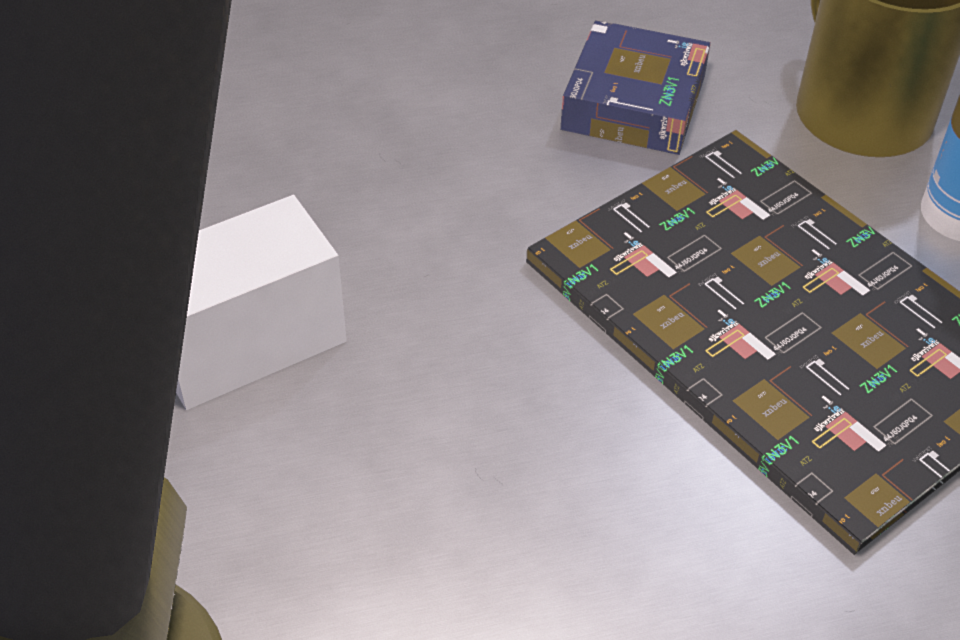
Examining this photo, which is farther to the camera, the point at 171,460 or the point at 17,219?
the point at 171,460

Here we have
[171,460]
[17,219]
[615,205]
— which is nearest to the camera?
[17,219]

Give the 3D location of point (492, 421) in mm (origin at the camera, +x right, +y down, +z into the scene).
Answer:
(6, 52, 684)

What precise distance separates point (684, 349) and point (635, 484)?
0.08 metres

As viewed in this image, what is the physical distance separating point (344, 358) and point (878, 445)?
0.909 ft

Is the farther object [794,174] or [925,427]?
[794,174]

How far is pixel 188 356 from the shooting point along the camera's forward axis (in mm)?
659

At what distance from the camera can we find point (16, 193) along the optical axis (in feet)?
0.97

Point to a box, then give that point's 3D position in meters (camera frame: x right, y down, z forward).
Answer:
(635, 86), at (0.096, -0.143, 0.820)

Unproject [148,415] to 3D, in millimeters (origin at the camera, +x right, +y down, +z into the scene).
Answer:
(-95, 27, 381)

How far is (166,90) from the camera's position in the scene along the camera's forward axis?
0.939 feet

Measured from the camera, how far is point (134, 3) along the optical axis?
264 millimetres

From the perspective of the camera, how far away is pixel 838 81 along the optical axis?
0.80 metres

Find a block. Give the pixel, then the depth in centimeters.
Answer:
(258,300), 65.9 centimeters

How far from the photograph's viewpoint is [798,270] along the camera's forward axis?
0.74 meters

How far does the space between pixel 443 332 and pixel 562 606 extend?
0.577ft

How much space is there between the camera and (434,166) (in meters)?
0.81

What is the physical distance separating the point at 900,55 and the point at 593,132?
185mm

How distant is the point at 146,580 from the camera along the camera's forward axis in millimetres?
476
